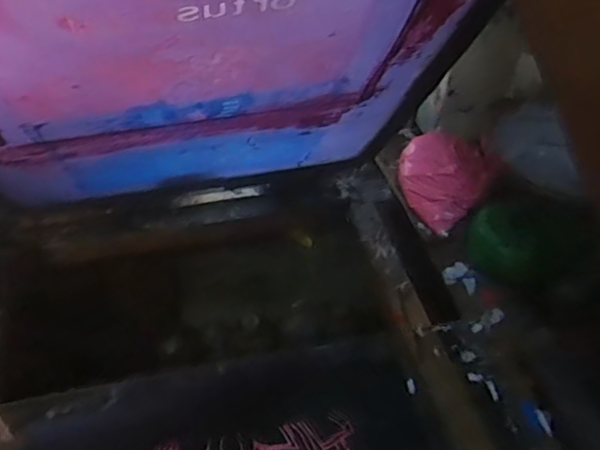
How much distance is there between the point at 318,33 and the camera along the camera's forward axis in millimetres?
415

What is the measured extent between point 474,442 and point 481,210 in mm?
276

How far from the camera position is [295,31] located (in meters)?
0.41

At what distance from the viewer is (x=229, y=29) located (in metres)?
0.39

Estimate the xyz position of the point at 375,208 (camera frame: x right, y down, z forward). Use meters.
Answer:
(0.097, -0.023, 0.800)

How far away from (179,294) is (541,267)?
636 millimetres

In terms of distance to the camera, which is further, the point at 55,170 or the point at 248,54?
the point at 55,170

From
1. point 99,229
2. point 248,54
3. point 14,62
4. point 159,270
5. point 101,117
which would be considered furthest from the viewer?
point 159,270

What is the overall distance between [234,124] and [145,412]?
0.29 meters

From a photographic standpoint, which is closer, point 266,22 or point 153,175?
point 266,22

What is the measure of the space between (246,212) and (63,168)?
27.4 centimetres

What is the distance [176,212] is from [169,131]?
23.4cm

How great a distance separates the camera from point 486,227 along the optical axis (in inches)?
29.09

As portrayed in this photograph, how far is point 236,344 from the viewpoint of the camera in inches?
43.85

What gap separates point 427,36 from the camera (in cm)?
45.5

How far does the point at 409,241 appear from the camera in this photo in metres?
0.77

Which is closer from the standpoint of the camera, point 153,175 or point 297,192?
point 153,175

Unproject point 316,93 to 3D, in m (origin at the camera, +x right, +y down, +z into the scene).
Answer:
(0.014, -0.112, 0.516)

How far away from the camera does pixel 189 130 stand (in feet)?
1.79

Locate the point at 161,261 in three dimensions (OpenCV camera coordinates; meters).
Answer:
(-0.244, 0.064, 1.070)

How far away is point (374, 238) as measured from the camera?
2.553 ft

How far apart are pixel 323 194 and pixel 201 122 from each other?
0.29 metres

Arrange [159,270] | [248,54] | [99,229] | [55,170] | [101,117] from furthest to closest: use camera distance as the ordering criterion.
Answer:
[159,270], [99,229], [55,170], [101,117], [248,54]
